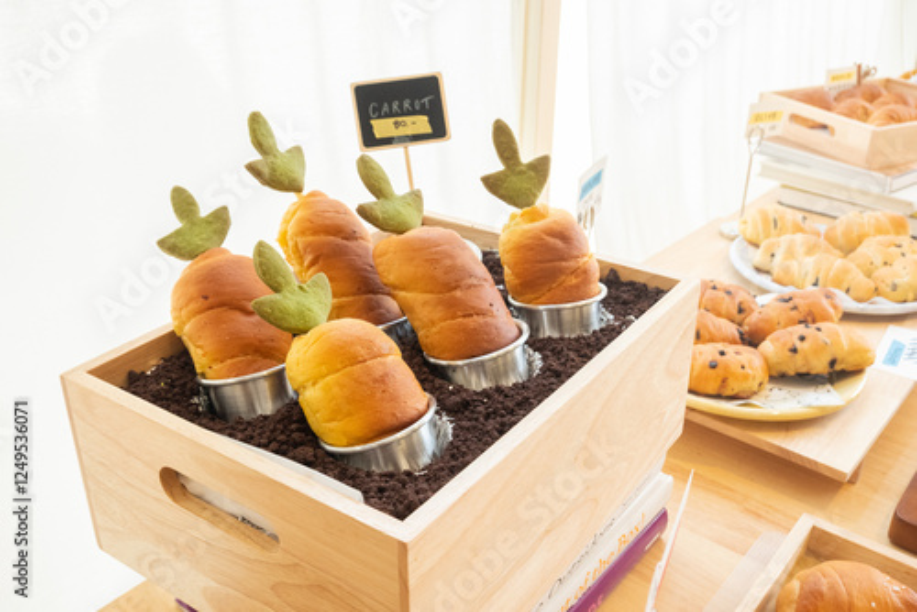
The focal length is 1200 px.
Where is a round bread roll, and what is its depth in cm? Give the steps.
Position in the image: (353, 383)
Edges: (296, 338), (409, 424)
Apparent size = sqrt((409 - 296)^2 + (424 - 338)^2) = 142 px
Physical size ≈ 8.2 cm
Distance from the camera = focal length * physical size / apparent size = 1200 * 8.2 / 142 = 69.3 cm
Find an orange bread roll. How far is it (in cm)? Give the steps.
Position in the image: (444, 294)
Edges: (395, 235), (494, 349)
Apparent size = sqrt((494 - 395)^2 + (349 - 235)^2) = 151 px
Physical size ≈ 9.6 cm
Distance from the camera = focal length * physical size / apparent size = 1200 * 9.6 / 151 = 76.3 cm
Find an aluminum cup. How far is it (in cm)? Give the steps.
Position in the image: (400, 446)
Edges: (340, 460), (450, 431)
Apparent size = sqrt((450 - 340)^2 + (460 - 431)^2) = 114 px
Physical size ≈ 6.6 cm
Distance from the camera = focal length * physical size / apparent size = 1200 * 6.6 / 114 = 69.5 cm
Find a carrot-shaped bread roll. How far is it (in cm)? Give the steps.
Position in the image: (321, 233)
Edges: (248, 118), (382, 323)
Apparent size = sqrt((382 - 248)^2 + (323 - 118)^2) = 245 px
Physical size ≈ 16.2 cm
Distance from the camera = focal length * physical size / apparent size = 1200 * 16.2 / 245 = 79.3 cm
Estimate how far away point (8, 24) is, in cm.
99.2
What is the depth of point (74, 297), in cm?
111.6
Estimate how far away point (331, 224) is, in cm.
79.5
